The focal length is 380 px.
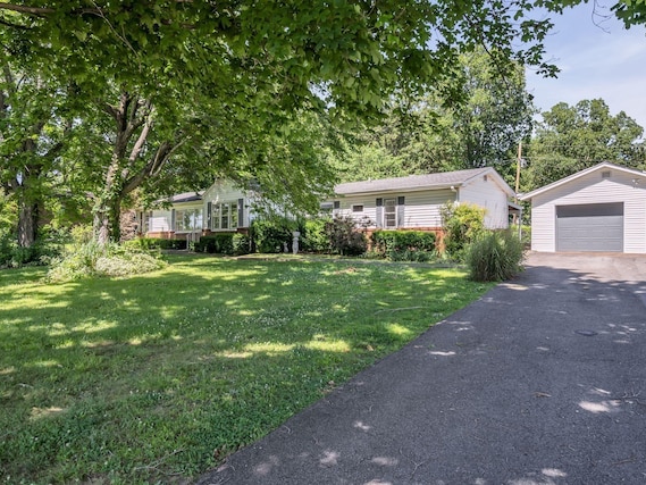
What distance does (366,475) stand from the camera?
229 cm

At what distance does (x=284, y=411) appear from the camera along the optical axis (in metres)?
3.07

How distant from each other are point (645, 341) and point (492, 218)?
18.3 meters

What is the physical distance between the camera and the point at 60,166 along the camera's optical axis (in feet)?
54.8

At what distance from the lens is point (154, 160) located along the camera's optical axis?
13.0 meters

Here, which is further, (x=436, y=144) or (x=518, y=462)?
(x=436, y=144)

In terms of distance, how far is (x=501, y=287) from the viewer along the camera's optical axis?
28.7 feet

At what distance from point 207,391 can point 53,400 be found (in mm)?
1304

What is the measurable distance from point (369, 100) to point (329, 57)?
18.2 inches

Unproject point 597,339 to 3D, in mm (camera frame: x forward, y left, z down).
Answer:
(4820, -3589, 1259)

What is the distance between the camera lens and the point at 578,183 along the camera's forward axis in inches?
745

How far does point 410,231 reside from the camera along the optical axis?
1789 cm

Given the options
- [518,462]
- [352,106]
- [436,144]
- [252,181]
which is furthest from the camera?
[436,144]

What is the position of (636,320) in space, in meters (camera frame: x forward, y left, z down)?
(5.64, -4.81, 1.20)

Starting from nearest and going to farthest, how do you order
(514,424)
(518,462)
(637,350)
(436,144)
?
(518,462) → (514,424) → (637,350) → (436,144)

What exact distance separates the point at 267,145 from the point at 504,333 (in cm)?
596

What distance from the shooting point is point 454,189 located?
1752 centimetres

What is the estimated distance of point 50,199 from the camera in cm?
1720

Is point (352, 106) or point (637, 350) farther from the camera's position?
point (637, 350)

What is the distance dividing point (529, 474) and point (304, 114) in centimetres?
419

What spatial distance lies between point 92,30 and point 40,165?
44.4 ft

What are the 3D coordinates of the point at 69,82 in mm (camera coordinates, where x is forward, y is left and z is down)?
(6917, 4465, -2831)

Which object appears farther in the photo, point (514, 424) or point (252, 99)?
point (252, 99)
